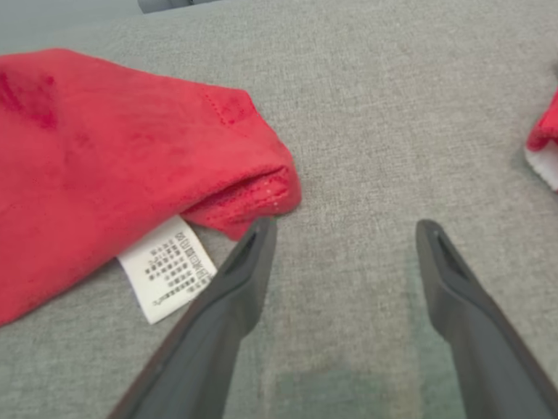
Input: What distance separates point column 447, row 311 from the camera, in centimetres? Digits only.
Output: 7.4
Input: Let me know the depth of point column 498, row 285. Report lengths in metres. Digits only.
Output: 0.102
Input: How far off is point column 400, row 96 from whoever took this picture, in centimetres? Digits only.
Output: 15.0
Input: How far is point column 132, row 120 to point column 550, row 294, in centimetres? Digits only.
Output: 14.6
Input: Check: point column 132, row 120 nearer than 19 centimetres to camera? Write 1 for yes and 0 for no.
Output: 1
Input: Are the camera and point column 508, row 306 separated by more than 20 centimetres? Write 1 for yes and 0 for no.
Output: 0
